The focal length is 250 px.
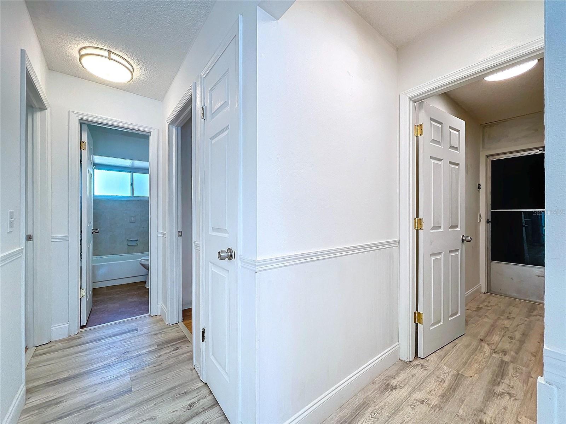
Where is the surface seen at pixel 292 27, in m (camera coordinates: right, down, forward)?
(0.05, -0.95, 1.28)

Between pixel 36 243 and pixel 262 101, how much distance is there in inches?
93.5

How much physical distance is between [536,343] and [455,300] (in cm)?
77

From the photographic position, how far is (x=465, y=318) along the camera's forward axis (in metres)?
2.69

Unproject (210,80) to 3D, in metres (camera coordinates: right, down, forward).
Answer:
(-0.46, -0.84, 1.60)

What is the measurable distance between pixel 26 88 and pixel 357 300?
2742 millimetres

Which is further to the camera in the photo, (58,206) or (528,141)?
(528,141)

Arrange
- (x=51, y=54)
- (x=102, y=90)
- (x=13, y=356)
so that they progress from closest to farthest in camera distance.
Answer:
(x=13, y=356)
(x=51, y=54)
(x=102, y=90)

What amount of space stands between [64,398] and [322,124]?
91.0 inches

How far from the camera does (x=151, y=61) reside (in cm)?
213

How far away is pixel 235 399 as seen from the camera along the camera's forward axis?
4.30 feet

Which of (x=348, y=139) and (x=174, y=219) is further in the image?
(x=174, y=219)

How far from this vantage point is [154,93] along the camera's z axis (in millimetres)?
2672

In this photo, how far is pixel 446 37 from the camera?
170 cm

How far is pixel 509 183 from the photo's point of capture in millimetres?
3473

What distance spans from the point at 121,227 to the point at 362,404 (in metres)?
4.74

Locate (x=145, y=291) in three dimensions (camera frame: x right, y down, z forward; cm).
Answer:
(-201, 117, 367)

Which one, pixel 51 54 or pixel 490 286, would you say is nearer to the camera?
pixel 51 54

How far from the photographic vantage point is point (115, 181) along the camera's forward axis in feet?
15.4

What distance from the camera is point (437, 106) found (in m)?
2.54

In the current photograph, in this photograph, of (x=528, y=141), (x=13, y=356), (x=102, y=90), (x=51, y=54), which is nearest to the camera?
(x=13, y=356)

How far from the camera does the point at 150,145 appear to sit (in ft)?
9.20

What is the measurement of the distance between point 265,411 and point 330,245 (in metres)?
0.87
